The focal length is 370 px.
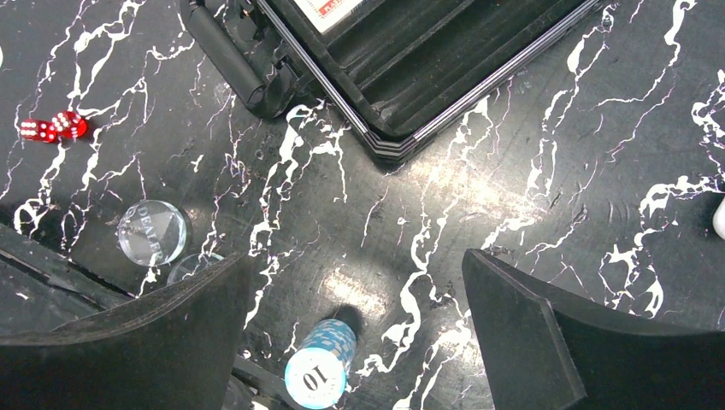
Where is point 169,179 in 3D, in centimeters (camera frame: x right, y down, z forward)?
(-17.0, -2.6, 32.4)

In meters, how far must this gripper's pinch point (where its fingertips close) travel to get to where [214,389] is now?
0.068

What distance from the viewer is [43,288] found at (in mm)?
340

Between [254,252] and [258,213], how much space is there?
34 millimetres

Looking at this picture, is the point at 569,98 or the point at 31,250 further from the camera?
the point at 31,250

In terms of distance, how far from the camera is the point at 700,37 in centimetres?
28.0

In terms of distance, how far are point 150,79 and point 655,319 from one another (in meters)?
0.460

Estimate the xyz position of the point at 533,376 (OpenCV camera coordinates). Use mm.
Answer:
(41, 40, 89)

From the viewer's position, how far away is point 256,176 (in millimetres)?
315

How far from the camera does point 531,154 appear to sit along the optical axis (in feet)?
0.955

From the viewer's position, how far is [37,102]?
34.0cm

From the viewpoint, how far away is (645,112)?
0.283 meters

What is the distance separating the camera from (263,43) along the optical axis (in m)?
0.315

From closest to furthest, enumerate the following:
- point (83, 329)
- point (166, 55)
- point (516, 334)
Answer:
1. point (83, 329)
2. point (516, 334)
3. point (166, 55)

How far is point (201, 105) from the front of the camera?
32.2cm

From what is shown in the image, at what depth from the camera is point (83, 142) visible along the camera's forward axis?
13.15 inches

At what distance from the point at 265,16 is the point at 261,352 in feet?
0.873

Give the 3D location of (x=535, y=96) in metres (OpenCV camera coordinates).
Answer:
(0.137, -0.089, 0.292)

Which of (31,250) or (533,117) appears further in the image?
(31,250)

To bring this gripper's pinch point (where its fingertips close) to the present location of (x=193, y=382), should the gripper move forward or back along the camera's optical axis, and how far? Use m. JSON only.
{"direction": "back", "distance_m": 0.053}

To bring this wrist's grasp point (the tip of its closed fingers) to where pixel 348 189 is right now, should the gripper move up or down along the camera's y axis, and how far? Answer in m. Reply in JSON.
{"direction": "up", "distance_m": 0.035}

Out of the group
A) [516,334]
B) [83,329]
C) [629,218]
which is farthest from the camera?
[629,218]

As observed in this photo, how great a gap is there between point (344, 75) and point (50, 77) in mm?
287

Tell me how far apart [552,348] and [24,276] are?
1.461ft

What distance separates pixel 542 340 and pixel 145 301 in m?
0.096

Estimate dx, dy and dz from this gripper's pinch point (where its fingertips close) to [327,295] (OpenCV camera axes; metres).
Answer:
(-0.028, 0.053, 0.157)

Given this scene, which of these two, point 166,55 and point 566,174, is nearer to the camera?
point 566,174
